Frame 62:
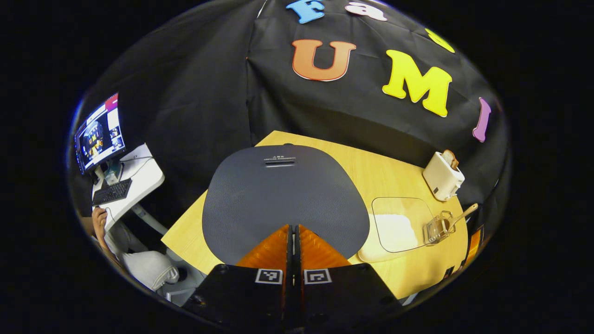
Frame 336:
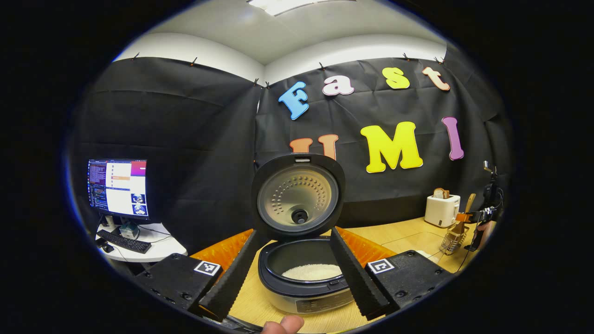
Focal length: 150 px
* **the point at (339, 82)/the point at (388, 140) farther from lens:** the point at (339, 82)
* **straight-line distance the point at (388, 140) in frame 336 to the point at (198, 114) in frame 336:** 1072 mm
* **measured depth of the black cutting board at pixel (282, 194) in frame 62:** 176 mm
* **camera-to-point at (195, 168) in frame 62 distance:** 781 mm
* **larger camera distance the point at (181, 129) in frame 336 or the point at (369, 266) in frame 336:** the point at (181, 129) in frame 336
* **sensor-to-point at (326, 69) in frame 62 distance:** 494 mm
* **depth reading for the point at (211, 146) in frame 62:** 778 mm
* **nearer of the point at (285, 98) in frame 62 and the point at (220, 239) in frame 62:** the point at (220, 239) in frame 62
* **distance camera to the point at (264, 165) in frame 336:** 271 mm
